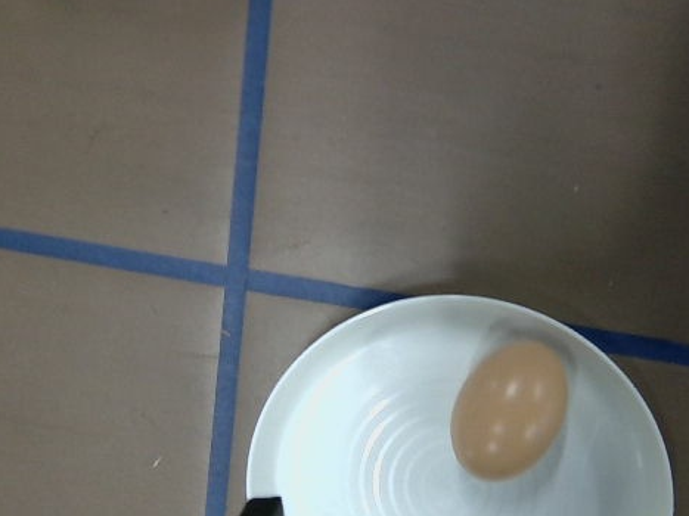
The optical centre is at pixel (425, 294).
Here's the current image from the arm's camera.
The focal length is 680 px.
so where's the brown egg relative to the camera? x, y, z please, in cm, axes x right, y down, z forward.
(3.2, 4.7, 26.3)
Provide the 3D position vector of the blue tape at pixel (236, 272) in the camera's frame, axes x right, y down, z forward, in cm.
(-8.3, -1.0, 30.1)
